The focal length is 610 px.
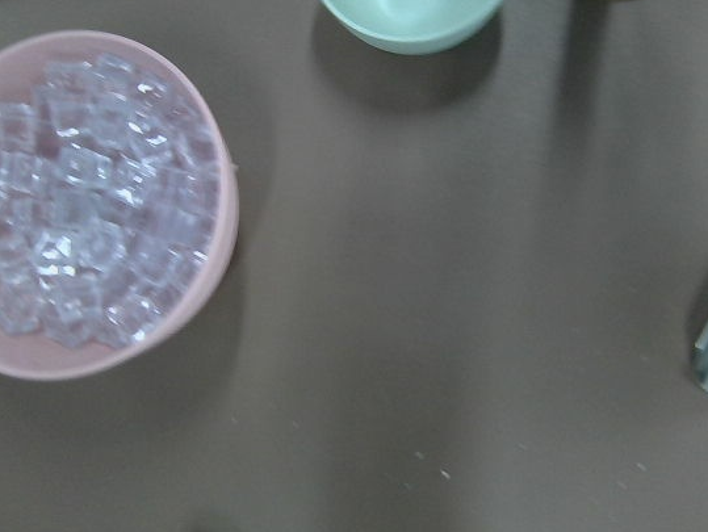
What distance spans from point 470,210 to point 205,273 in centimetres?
17.0

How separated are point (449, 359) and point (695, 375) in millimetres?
144

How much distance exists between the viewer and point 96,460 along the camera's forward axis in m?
0.414

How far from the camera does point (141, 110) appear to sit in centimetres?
37.4

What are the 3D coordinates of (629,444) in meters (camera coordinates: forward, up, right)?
(0.354, -0.105, 0.162)

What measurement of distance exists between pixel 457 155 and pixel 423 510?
8.81 inches

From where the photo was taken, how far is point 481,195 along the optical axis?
39.0 cm

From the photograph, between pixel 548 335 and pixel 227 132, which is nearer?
pixel 548 335

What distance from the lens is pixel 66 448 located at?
419 mm

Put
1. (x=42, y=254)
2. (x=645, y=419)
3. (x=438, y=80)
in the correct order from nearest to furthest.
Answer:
1. (x=645, y=419)
2. (x=42, y=254)
3. (x=438, y=80)

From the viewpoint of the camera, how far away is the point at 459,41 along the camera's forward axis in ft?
1.247

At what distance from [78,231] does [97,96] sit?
8.3 cm

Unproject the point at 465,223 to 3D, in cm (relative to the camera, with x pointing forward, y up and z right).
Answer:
(38.9, 2.7, 7.2)

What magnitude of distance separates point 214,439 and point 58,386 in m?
0.119

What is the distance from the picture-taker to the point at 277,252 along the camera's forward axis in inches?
16.14

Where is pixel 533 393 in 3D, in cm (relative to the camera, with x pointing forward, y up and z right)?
(36.8, -7.8, 11.0)

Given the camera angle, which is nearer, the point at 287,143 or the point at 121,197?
the point at 121,197

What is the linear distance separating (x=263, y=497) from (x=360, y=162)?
22.5cm

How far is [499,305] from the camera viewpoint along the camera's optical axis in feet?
1.241

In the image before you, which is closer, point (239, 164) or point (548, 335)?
point (548, 335)

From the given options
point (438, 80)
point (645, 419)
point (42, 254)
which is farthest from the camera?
point (438, 80)

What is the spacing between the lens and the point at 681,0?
378mm

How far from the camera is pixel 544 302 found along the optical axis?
1.226 ft
